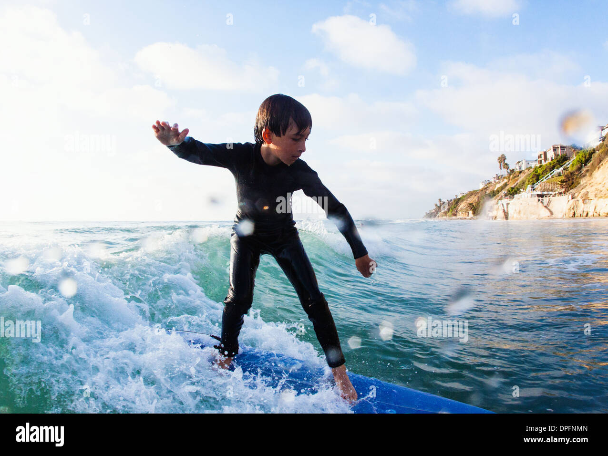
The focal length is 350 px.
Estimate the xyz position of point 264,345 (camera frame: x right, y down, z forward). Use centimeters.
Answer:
(-45, 133, 401)

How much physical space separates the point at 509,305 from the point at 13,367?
21.5 feet

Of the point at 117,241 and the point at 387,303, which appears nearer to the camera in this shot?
the point at 387,303

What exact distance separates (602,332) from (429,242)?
16.2 metres

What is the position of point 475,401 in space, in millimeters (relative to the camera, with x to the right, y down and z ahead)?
(1484, 1499, 3052)

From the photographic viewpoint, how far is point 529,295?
21.1 feet

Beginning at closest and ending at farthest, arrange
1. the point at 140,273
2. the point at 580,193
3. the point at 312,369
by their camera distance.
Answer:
the point at 312,369
the point at 140,273
the point at 580,193

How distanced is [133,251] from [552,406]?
20.4 ft

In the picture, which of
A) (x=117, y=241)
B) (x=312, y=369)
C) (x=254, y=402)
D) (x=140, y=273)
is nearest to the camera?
(x=254, y=402)

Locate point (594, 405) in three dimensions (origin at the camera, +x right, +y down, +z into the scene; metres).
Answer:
(2.32, 1.41, 2.82)

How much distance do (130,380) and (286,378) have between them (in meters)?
1.18

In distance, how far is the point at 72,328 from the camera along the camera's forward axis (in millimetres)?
2997

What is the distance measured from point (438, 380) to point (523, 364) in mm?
982

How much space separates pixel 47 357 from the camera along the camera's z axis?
105 inches

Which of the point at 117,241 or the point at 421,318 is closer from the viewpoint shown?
the point at 421,318

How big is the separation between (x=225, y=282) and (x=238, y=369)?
354cm

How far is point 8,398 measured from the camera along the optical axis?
2.40 m

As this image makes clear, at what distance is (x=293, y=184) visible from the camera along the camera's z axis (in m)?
2.69

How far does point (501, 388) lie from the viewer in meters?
3.26

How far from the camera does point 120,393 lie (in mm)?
2426

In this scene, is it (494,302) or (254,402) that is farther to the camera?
(494,302)

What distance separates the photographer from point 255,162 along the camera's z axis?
2650 mm

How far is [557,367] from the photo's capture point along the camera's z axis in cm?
355
